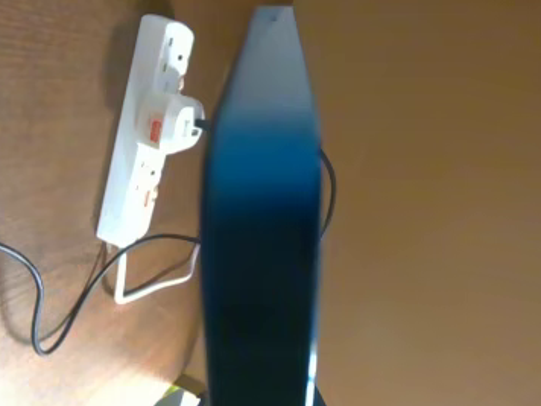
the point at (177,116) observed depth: 0.406 m.
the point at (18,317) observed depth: 0.392 m.
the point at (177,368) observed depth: 0.887 m.
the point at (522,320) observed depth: 0.734 m.
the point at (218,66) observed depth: 0.594 m.
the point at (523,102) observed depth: 0.698 m.
